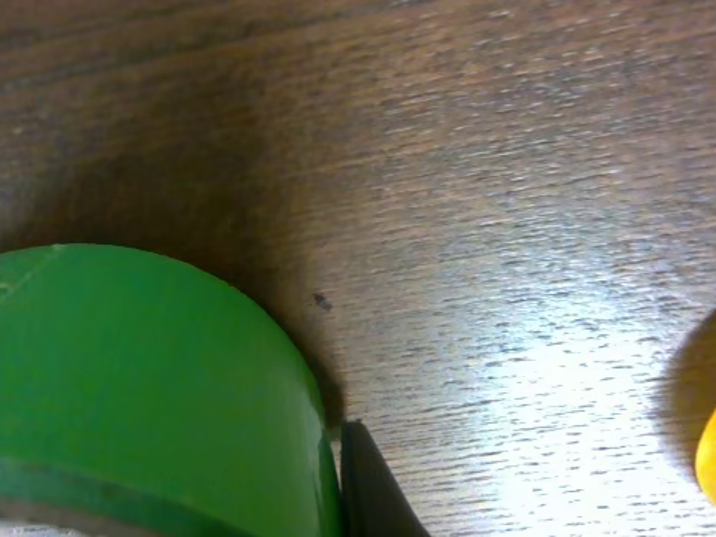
depth at the spot at pixel (364, 44)	7.7 centimeters
depth reading for the spot at pixel (233, 313)	7.9 centimeters
the spot at pixel (582, 484) depth from viewpoint	11.1 centimeters
